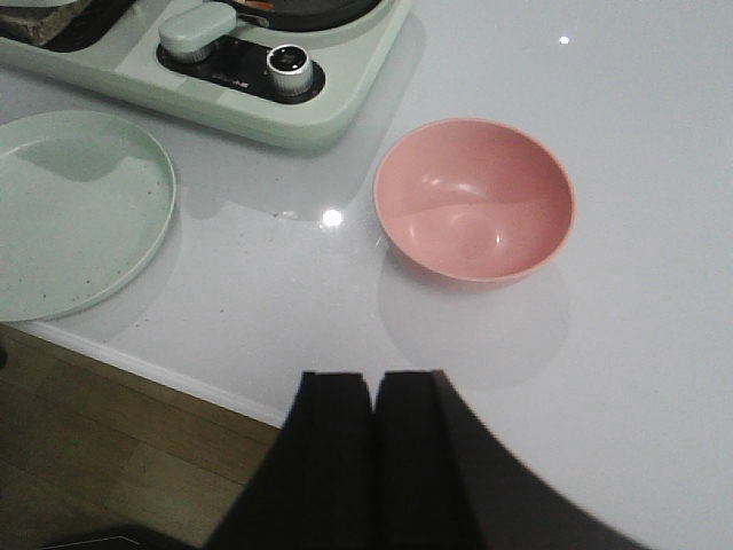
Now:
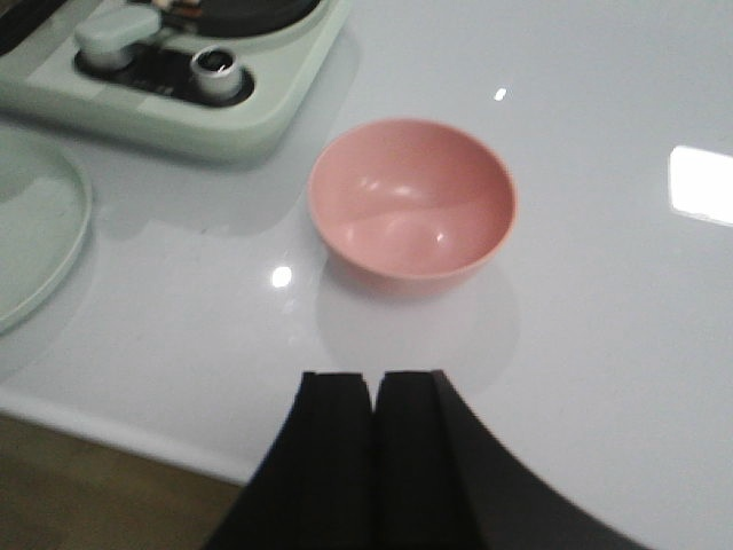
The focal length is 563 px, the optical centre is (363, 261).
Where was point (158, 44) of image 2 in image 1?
[234, 34]
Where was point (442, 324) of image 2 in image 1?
[493, 316]
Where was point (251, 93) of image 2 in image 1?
[321, 88]
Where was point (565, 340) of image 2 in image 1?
[609, 338]
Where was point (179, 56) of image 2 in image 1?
[253, 47]
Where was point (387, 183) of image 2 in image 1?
[449, 180]
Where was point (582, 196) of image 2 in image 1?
[639, 193]
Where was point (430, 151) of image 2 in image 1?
[491, 150]
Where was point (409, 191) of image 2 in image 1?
[470, 187]
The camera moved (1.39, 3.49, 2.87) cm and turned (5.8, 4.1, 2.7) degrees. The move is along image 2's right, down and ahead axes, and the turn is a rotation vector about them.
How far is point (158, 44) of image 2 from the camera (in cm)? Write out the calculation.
Match in image 1: (234, 34)
Lens distortion: small
Without the rotation = (234, 34) rotated by (-5.8, -4.1, -2.7) degrees = (187, 101)
Shift in y = 101 − 44 = 57 px
Pixels from centre = 101 − 261 = -160 px
Depth = (focal length × move down − pixels from centre × move ahead) / shift = (563 × 3.49 − (-160) × 2.87) / 57 = (1964.87 − (-459.2)) / 57 = 2424.07 / 57 = 42.5 cm
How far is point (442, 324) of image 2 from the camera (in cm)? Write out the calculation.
Match in image 1: (493, 316)
Lens distortion: small
Without the rotation = (493, 316) rotated by (-5.8, -4.1, -2.7) degrees = (457, 368)
Shift in y = 368 − 324 = 44 px
Pixels from centre = 368 − 261 = 107 px
Depth = (focal length × move down − pixels from centre × move ahead) / shift = (563 × 3.49 − 107 × 2.87) / 44 = (1964.87 − 307.09) / 44 = 1657.78 / 44 = 37.7 cm
